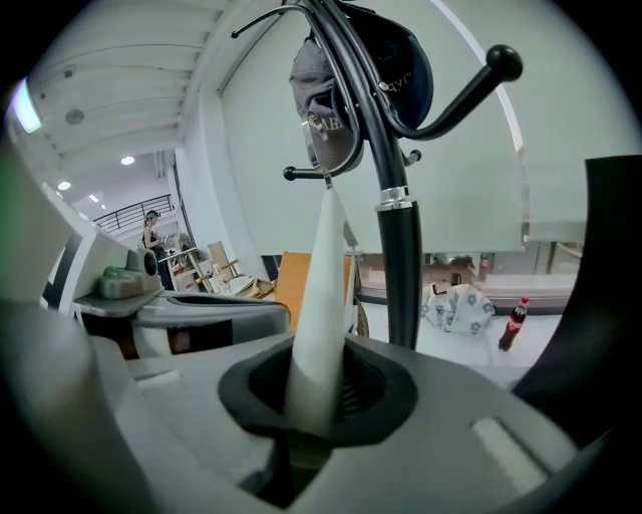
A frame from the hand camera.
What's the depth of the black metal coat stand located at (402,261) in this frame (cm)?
Roughly 16.4cm.
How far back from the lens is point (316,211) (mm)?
Roughly 809mm.
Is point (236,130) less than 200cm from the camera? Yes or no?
Yes.
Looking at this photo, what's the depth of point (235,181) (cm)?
Roughly 120.0cm.
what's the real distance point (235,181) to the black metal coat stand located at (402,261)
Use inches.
Roughly 60.6in.
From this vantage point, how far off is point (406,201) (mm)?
Roughly 142mm.
